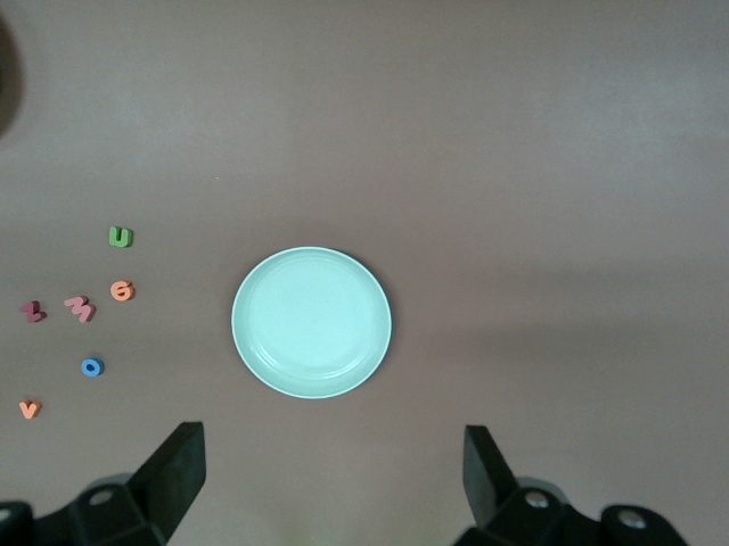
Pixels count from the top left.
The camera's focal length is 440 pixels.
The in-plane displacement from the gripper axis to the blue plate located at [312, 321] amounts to 0.056 m left and 0.047 m down.
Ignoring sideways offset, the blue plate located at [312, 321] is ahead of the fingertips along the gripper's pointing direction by 0.403 m.
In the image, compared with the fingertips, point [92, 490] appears lower.
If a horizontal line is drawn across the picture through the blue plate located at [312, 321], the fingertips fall below it.
